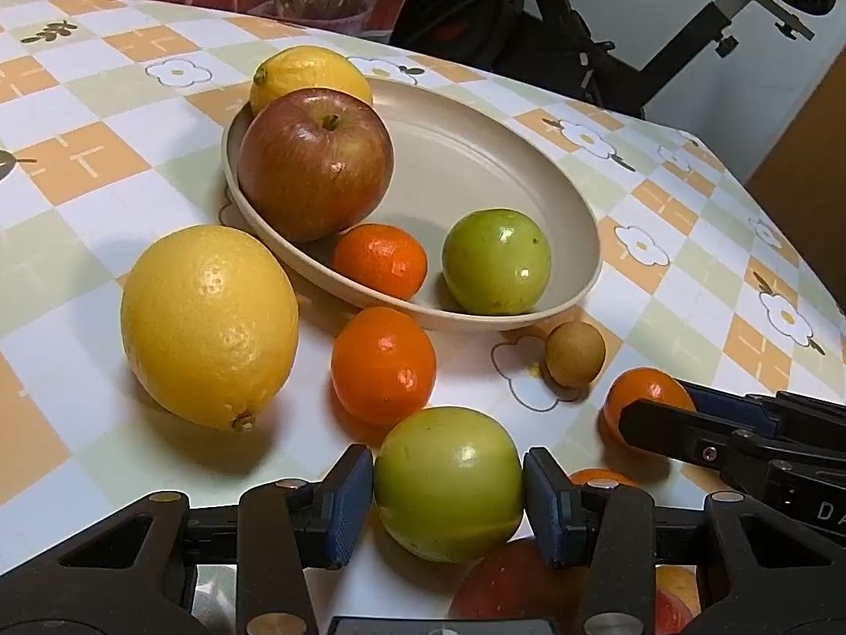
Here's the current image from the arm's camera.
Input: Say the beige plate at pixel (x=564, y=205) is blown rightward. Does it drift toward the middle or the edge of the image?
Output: the edge
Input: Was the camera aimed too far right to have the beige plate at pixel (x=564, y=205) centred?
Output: no
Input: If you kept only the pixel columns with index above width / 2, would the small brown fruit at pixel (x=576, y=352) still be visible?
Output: yes
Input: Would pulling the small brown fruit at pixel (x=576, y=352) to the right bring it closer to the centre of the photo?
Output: no
